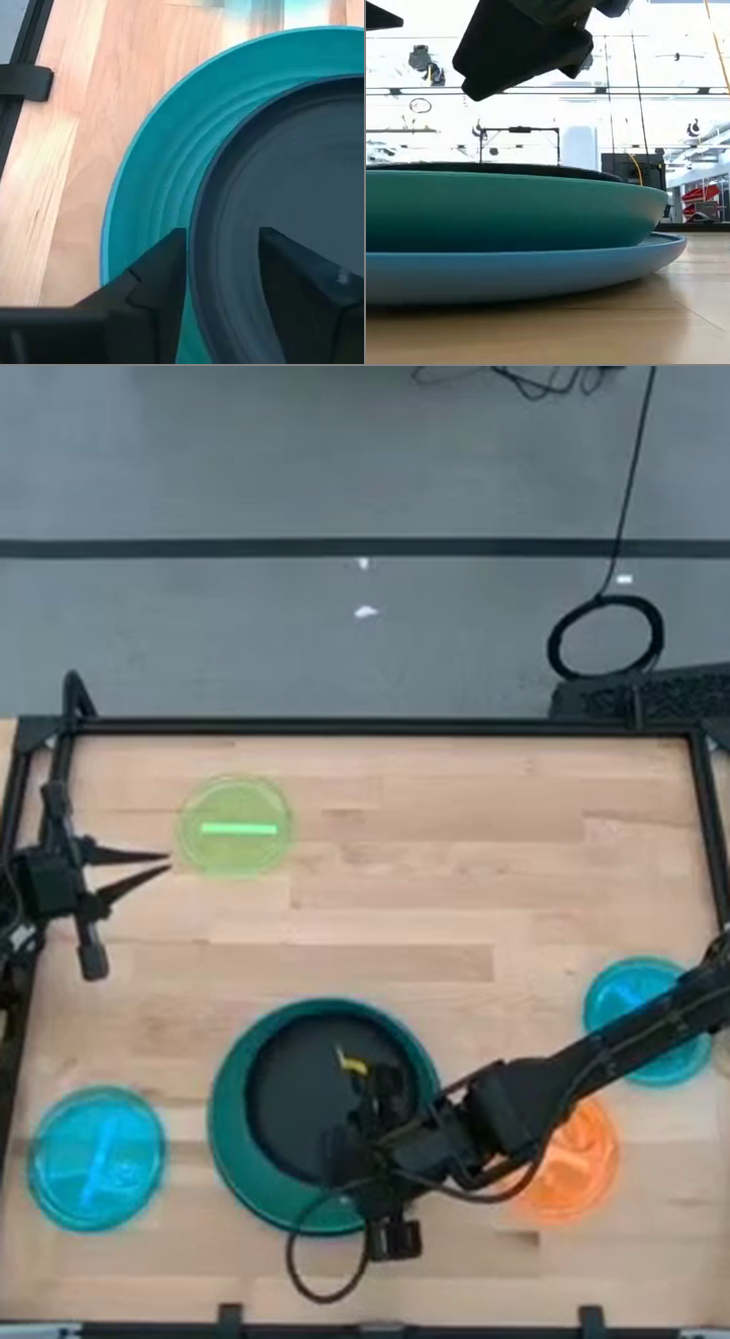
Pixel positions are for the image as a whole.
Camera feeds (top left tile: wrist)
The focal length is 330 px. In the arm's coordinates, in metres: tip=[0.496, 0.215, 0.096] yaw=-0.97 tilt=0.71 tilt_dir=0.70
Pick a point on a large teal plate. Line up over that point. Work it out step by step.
Large teal plate: pixel (158, 152)
Spot straight below the gripper: (220, 259)
Error right in the image ≈ -0.033 m
Error up in the image ≈ 0.060 m
Image right, in the arm's axes = (cos(yaw), sin(yaw)) = (cos(-0.97), sin(-0.97)) = (0.565, -0.825)
Image up, in the arm's axes = (-sin(yaw), cos(yaw)) = (0.825, 0.565)
Move = error right · image right + error up · image up = -0.033 · (0.565, -0.825) + 0.060 · (0.825, 0.565) = (0.031, 0.061) m
Goal = tip + move = (0.496, 0.215) + (0.031, 0.061) = (0.527, 0.276) m
Length of the move = √(0.031² + 0.061²) = 0.068 m
Already lined up (within 0.02 m)? 0.068 ≥ 0.02, so no
